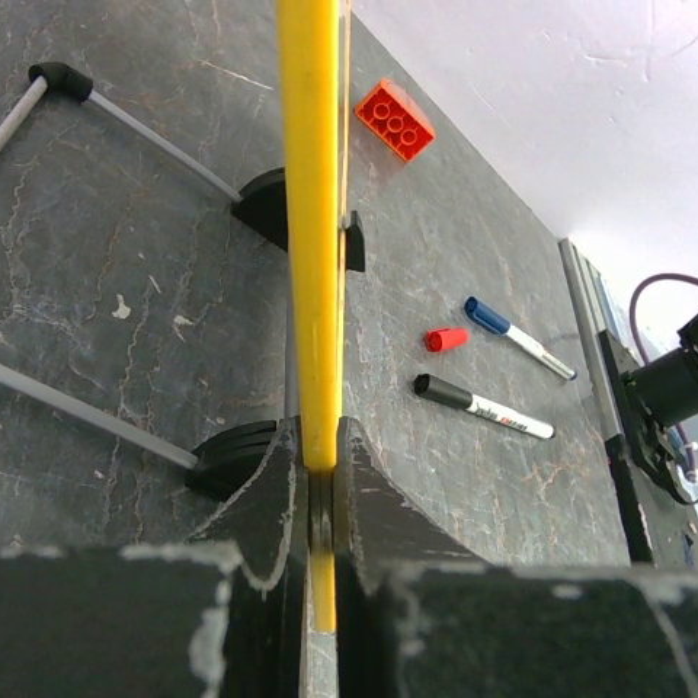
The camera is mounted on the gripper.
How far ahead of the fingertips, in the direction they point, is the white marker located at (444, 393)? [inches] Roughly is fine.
5 in
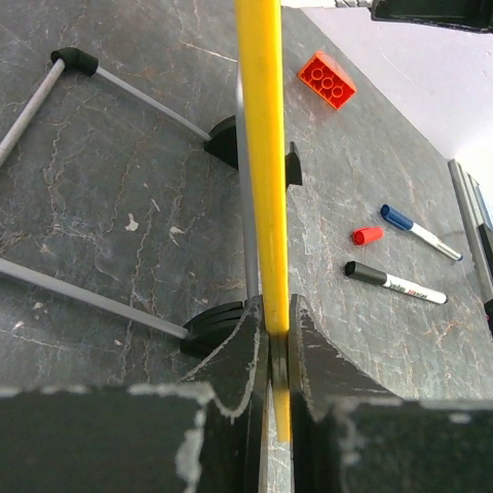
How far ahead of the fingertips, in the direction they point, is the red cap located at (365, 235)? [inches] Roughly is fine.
6 in
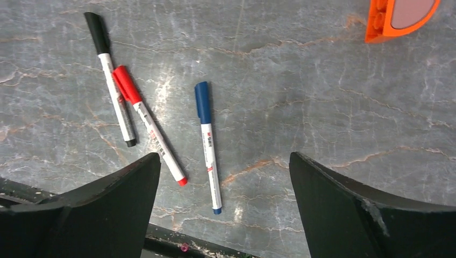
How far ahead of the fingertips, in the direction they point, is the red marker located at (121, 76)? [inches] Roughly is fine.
4 in
